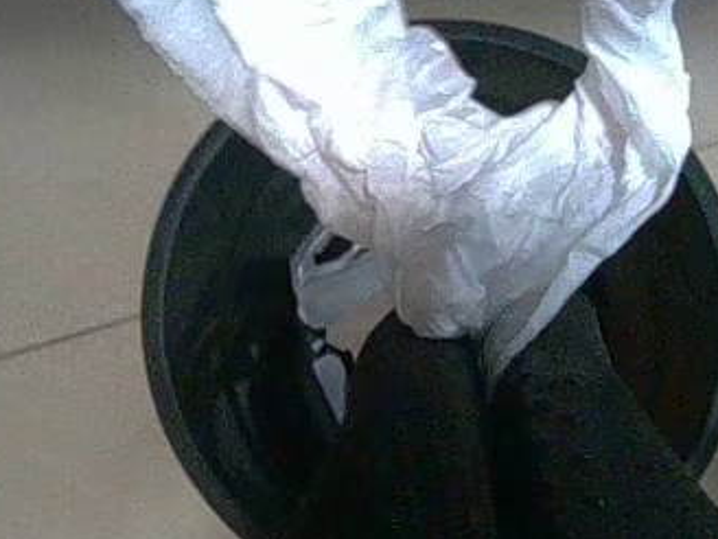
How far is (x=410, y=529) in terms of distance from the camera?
0.196 ft

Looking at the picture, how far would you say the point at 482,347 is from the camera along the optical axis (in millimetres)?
82

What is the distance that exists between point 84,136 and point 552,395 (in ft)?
2.065

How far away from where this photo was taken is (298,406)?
0.505m

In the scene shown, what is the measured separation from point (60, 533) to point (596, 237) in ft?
1.977

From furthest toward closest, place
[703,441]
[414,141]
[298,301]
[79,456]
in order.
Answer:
[79,456], [298,301], [703,441], [414,141]

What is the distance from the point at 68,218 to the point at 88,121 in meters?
0.072

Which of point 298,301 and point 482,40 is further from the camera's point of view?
point 298,301

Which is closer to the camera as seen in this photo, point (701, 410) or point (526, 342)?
point (526, 342)

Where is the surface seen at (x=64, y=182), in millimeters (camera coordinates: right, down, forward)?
(-210, -62, 649)

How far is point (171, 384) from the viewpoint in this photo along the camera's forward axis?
37.1 cm

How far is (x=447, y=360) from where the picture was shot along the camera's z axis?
76 millimetres

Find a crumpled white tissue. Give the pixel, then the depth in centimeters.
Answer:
(395, 161), 9.0 centimeters

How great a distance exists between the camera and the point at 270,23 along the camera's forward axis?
0.099 m

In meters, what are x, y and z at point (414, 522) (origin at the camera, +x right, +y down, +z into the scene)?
(0.004, 0.017, 0.060)

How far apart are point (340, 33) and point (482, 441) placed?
50 millimetres

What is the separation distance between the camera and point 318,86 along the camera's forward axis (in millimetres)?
96

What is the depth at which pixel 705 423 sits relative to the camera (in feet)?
1.172
